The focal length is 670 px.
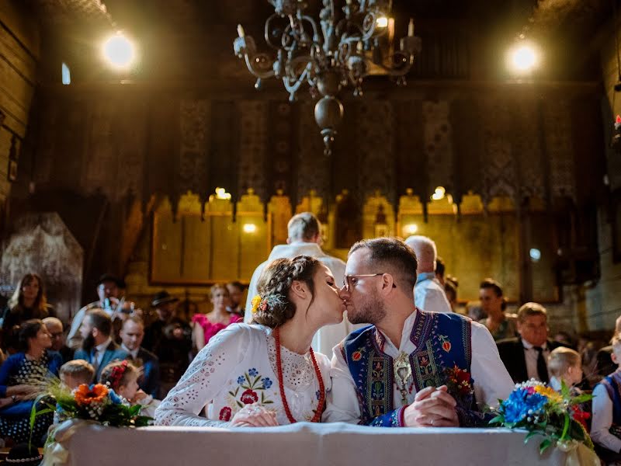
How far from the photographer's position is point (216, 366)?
95.4 inches

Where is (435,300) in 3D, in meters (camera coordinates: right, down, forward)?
(0.80, 0.44, 4.29)

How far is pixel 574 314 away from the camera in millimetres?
10633

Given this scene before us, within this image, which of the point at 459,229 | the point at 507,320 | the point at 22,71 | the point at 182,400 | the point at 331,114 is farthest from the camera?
the point at 459,229

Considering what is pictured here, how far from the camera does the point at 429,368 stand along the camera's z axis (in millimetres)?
2495

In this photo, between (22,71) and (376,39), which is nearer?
(376,39)

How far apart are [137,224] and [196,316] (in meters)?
4.60

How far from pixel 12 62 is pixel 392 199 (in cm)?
520

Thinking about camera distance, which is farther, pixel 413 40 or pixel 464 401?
pixel 413 40

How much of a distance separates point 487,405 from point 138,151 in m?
7.80

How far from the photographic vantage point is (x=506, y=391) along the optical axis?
7.88 feet

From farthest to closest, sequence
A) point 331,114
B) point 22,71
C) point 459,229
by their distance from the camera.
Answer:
point 459,229
point 22,71
point 331,114

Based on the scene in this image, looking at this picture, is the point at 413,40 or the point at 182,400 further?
the point at 413,40

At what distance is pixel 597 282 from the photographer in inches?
382

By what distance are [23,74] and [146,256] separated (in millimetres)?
3496

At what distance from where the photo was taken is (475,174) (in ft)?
29.6

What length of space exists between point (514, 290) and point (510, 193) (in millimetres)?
2497

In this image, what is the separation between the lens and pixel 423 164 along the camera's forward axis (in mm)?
9126

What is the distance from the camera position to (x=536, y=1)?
903cm

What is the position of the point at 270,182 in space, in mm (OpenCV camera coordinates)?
(-547, -686, 9217)

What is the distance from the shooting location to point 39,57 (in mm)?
9480

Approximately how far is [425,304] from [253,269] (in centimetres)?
720

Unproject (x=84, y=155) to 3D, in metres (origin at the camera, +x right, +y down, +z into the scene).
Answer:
(-3.08, -1.05, 9.21)
